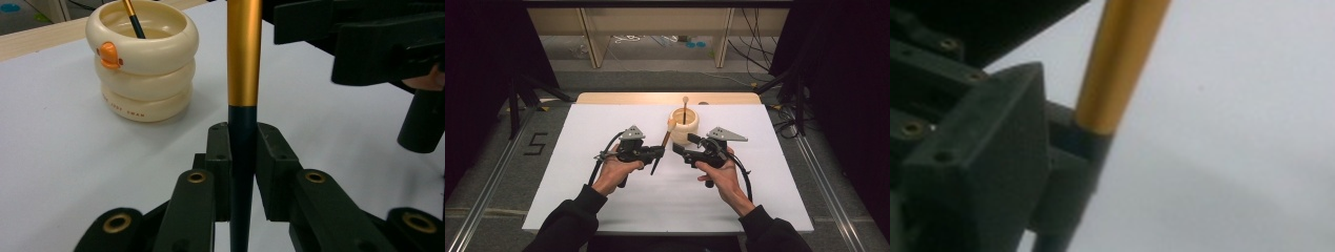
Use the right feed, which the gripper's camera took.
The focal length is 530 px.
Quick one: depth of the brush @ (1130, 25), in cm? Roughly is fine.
13 cm
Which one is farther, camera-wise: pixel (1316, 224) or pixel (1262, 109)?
pixel (1262, 109)
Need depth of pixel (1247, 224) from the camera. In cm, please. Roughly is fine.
28 cm
